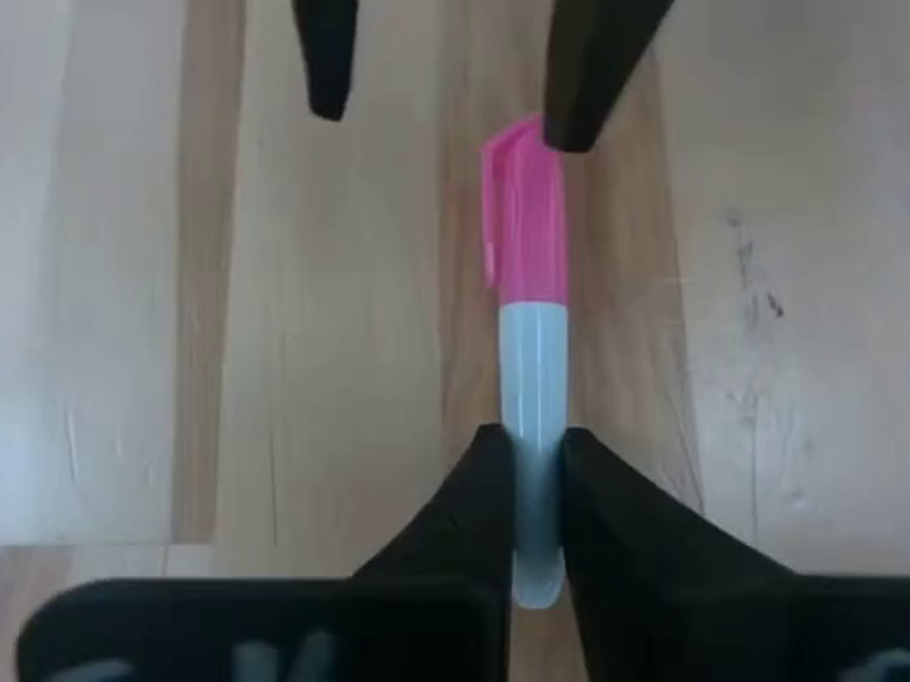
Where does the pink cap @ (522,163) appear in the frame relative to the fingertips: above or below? above
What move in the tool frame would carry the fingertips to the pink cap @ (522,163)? 0.2cm left / 4.7cm up / 1.7cm forward
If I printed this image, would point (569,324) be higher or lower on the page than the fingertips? higher
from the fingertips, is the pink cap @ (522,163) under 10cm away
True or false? true
